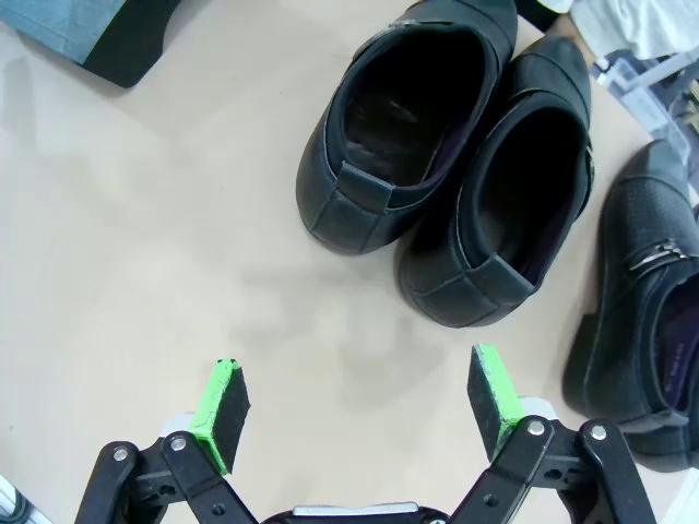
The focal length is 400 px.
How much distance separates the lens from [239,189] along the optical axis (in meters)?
0.24

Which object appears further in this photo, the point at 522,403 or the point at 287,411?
the point at 287,411

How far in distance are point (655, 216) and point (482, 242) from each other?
195 mm

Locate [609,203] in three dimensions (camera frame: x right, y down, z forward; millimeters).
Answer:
(217, -58, 276)

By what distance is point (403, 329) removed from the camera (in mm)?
251

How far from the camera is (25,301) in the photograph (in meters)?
0.22

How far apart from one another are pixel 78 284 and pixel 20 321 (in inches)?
2.48

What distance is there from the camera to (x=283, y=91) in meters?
0.25

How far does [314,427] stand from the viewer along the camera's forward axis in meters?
0.24

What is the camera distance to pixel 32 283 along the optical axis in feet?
0.72

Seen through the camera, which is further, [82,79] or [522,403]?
[82,79]

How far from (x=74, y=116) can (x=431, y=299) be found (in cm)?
28.6

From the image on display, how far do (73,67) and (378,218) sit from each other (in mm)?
283

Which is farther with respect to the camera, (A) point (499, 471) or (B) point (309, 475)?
(B) point (309, 475)

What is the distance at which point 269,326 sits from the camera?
0.24 m

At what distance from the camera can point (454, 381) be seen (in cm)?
25.2

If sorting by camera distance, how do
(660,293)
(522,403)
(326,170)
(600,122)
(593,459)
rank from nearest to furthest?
(593,459) < (522,403) < (326,170) < (660,293) < (600,122)

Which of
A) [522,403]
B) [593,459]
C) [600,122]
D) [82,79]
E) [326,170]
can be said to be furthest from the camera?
[600,122]

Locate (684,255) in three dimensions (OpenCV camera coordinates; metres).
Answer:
(0.227, -0.012, 0.198)

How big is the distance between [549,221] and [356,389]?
15.6cm

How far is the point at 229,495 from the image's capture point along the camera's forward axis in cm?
7.1

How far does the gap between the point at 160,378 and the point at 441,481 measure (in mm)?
203

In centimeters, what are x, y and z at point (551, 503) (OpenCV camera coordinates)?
(16.5, 18.9, 25.4)
